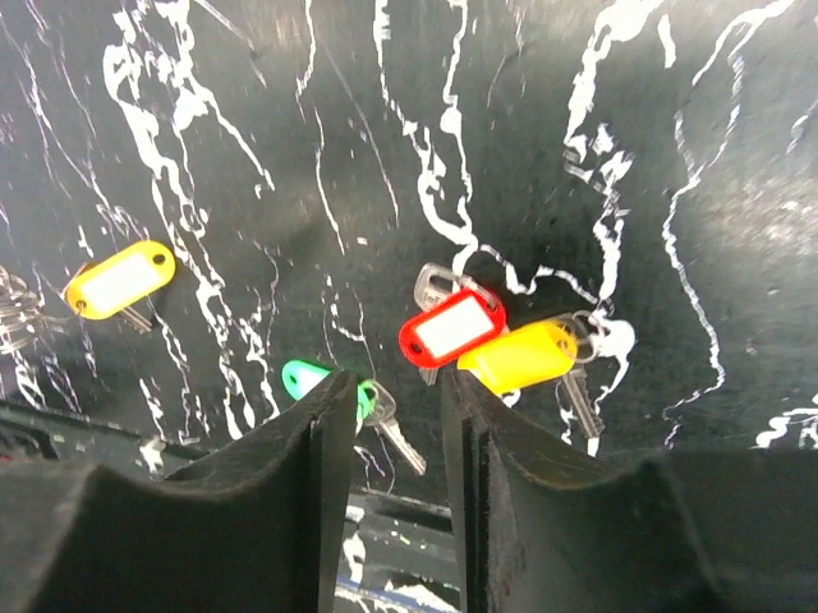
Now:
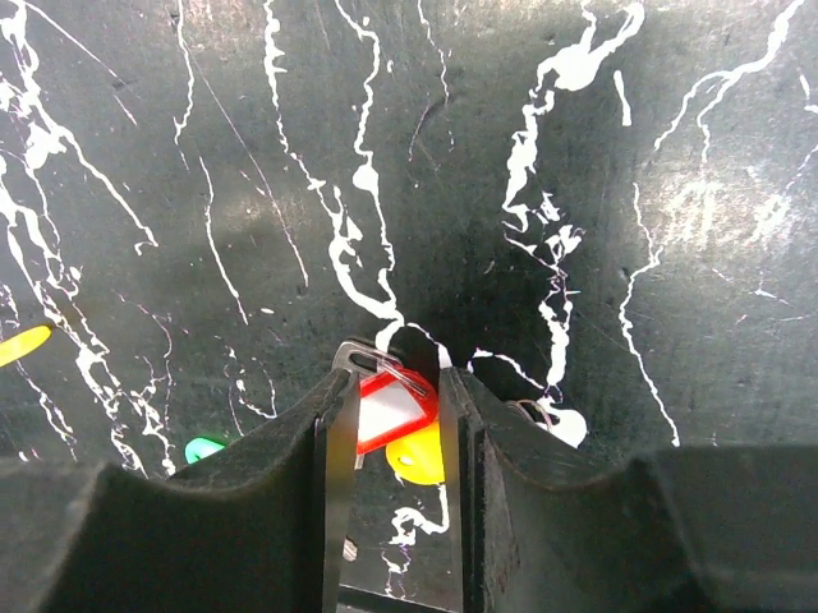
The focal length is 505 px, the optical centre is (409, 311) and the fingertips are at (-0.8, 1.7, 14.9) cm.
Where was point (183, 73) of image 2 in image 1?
[307, 42]
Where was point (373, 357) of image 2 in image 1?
[450, 279]
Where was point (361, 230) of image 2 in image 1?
[445, 164]
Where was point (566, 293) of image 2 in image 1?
[617, 214]
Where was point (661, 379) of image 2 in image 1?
[701, 289]
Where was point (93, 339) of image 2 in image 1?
[213, 273]
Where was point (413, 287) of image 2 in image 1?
[486, 214]
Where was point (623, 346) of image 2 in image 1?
[667, 260]
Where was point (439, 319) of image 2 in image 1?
[507, 242]
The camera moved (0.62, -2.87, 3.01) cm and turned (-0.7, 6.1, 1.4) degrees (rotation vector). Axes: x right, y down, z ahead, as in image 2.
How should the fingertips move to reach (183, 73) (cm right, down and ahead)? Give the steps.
Same point in image 1: (307, 42)
Lens distortion: small
Without the rotation = (307, 42) rotated by (0.7, -6.1, -1.4) degrees = (242, 29)
Parallax in x = 242 − 183 = 59 px
Pixels from centre = 242 − 409 = -167 px
Depth = (focal length × move right − pixels from centre × move ahead) ÷ parallax = (505 × 0.62 − (-167) × 3.01) ÷ 59 = (313.1 − (-502.67)) ÷ 59 = 815.77 ÷ 59 = 13.8 cm
Right of the camera ≈ -6.3 cm
Down from the camera ≈ -6.6 cm
From the fingertips = (right, down, depth) − fingertips = (-6.3, -6.6, 13.8) − (-0.8, 1.7, 14.9) = (-5.5, -8.3, -1.1) cm
Between the fingers? no
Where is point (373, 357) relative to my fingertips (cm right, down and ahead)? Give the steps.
Same point in image 1: (450, 279)
Lens distortion: small
Without the rotation = (450, 279) rotated by (0.7, -6.1, -1.4) degrees = (395, 273)
Parallax in y = 273 − 357 = -84 px
Pixels from centre = 273 − 311 = -38 px
Depth = (focal length × move down − pixels from centre × move ahead) ÷ parallax = (505 × (-2.87) − (-38) × 3.01) ÷ (-84) = (-1449.35 − (-114.38)) ÷ (-84) = -1334.97 ÷ (-84) = 15.9 cm
Right of the camera = (x − centre x) × depth ÷ focal length = (373 − 409) × 15.9 ÷ 505 = -1.1 cm
Down from the camera = (y − centre y) × depth ÷ focal length = (357 − 311) × 15.9 ÷ 505 = 1.4 cm
From the fingertips = (right, down, depth) − fingertips = (-1.1, 1.4, 15.9) − (-0.8, 1.7, 14.9) = (-0.3, -0.3, 1.0) cm
Between the fingers? maybe
